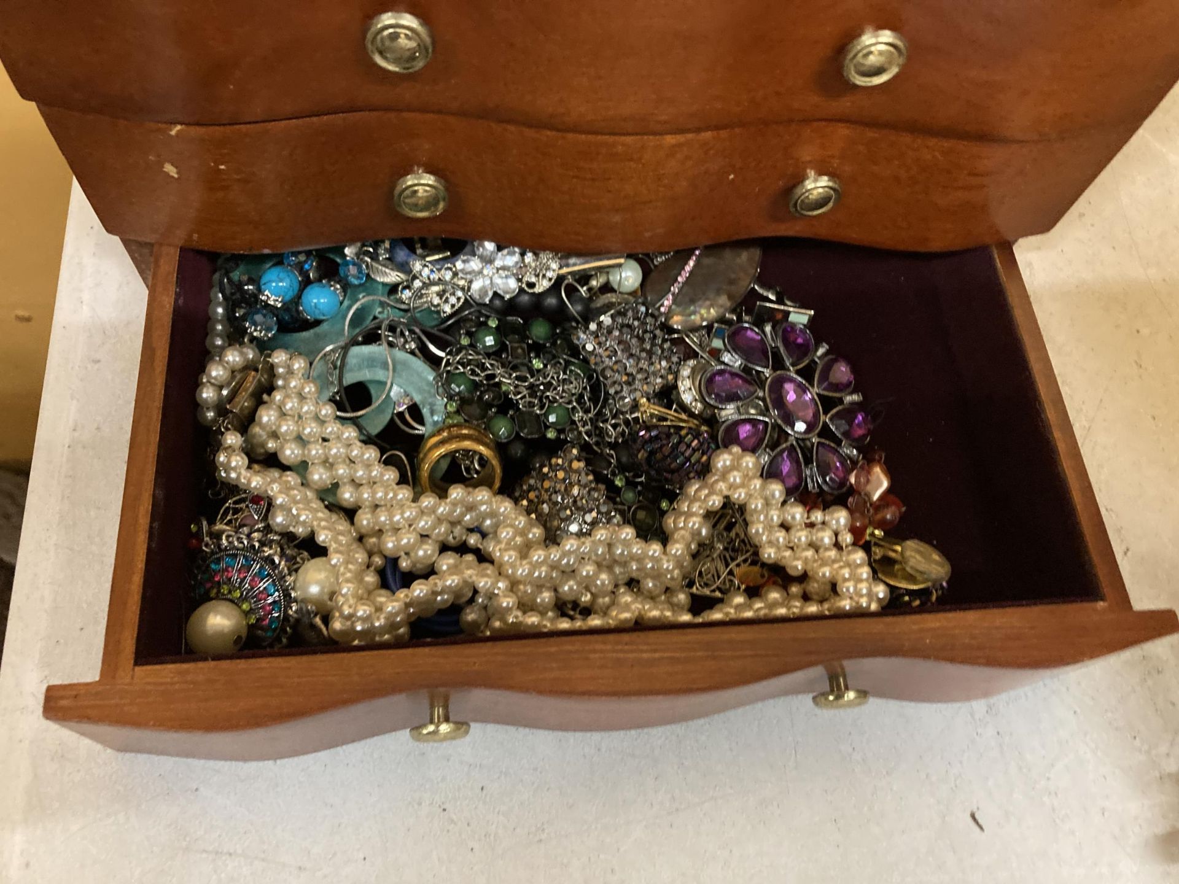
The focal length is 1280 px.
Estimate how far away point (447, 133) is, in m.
0.31
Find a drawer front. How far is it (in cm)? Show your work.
Position in the image: (561, 182)
Opposite edges: (83, 182), (1081, 190)
Apparent span = √((1081 − 83)² + (190 − 182)²) = 998 px
Physical span ≈ 25.0 cm
Distance = focal length × physical span ÷ apparent span = 1280 × 25.0 ÷ 998 = 32.1 cm
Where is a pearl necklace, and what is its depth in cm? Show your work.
Position in the image: (517, 539)
Opposite edges: (221, 477), (885, 590)
Apparent span = √((885 − 221)² + (590 − 477)²) = 674 px
Physical span ≈ 17.6 cm
Distance = focal length × physical span ÷ apparent span = 1280 × 17.6 ÷ 674 = 33.4 cm
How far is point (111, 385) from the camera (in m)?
0.38
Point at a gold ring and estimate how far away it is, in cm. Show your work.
Position in the image: (454, 445)
Opposite edges: (417, 457), (499, 455)
Apparent span = √((499 − 417)² + (457 − 455)²) = 82 px
Physical span ≈ 2.2 cm
Distance = focal length × physical span ÷ apparent span = 1280 × 2.2 ÷ 82 = 34.3 cm
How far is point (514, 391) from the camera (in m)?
0.36
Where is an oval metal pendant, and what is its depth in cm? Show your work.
Position in the image: (702, 283)
Opposite edges: (649, 306), (761, 257)
Apparent span = √((761 − 649)² + (306 − 257)²) = 122 px
Physical span ≈ 3.5 cm
Distance = focal length × physical span ÷ apparent span = 1280 × 3.5 ÷ 122 = 36.7 cm
